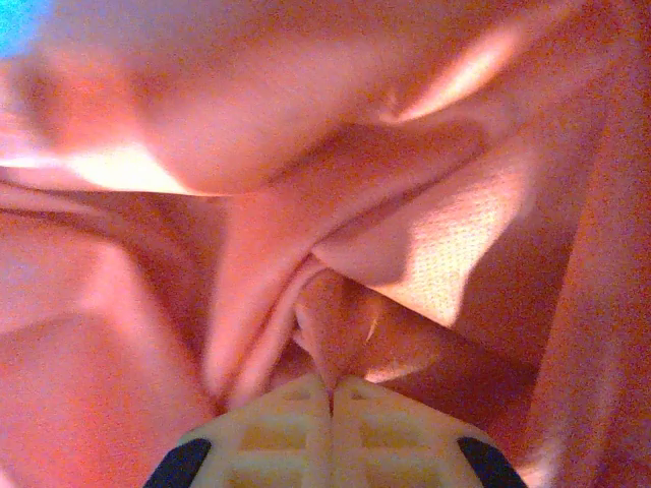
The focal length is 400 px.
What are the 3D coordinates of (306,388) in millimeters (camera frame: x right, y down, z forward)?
(-4, 29, 83)

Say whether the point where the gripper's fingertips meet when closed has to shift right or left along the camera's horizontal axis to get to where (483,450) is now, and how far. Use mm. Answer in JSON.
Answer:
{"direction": "right", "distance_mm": 22}

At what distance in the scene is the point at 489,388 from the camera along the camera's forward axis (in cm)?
10.2

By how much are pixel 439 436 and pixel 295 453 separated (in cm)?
2.3

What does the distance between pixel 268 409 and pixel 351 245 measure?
0.041m

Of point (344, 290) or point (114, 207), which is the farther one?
point (114, 207)

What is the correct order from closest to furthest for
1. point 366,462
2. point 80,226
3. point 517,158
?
point 366,462 < point 517,158 < point 80,226

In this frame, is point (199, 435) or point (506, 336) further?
point (506, 336)

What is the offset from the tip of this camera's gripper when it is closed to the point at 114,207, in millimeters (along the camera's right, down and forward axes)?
(-70, -48, 34)

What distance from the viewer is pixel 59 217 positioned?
5.00 inches

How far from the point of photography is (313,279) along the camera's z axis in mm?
101

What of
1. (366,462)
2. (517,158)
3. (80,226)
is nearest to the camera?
(366,462)

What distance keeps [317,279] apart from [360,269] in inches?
0.48

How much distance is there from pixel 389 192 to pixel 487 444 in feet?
0.182

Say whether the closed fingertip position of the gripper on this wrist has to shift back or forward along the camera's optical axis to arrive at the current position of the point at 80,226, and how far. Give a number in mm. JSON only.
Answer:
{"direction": "forward", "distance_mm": 34}

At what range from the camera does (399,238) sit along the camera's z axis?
92 millimetres

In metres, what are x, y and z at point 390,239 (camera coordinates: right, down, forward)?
(0.015, -0.002, 0.093)

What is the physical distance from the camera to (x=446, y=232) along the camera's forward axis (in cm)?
9.0

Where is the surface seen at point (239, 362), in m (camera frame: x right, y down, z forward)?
(-0.024, 0.032, 0.110)

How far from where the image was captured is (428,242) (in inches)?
3.58

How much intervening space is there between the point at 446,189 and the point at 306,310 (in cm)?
4.3

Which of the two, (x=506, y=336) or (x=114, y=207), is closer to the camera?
(x=506, y=336)

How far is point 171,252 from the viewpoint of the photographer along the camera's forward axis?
12.6cm

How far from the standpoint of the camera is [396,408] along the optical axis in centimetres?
7.3

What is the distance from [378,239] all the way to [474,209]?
0.073 ft

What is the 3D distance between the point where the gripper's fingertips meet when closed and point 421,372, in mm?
25

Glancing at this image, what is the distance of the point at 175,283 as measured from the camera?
0.126m
